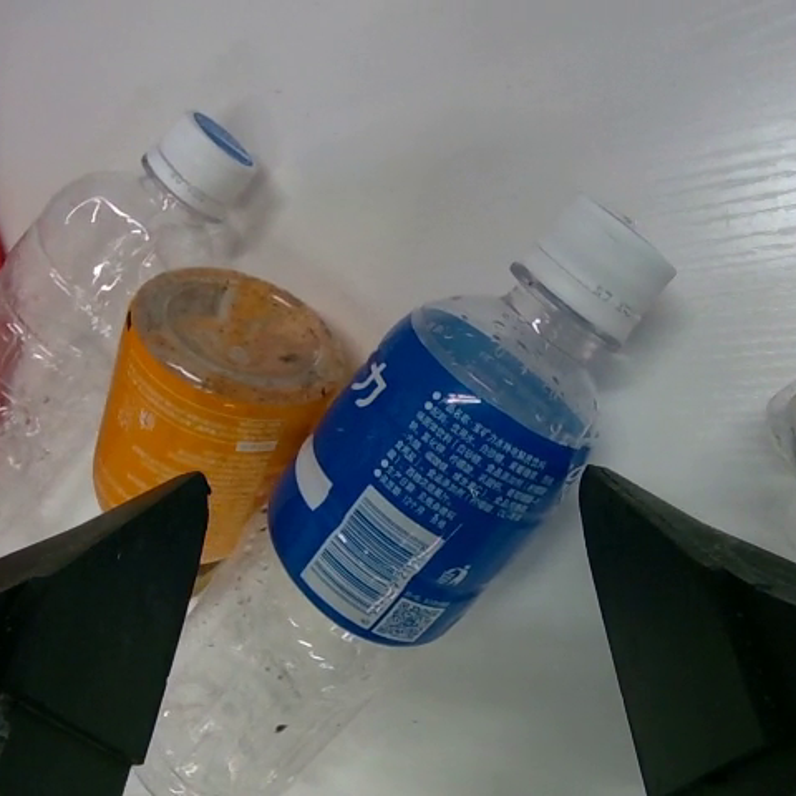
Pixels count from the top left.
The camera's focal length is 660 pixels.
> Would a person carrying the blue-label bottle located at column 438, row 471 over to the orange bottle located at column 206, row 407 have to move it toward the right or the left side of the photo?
left
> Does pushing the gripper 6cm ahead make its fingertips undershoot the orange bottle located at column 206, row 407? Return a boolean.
False
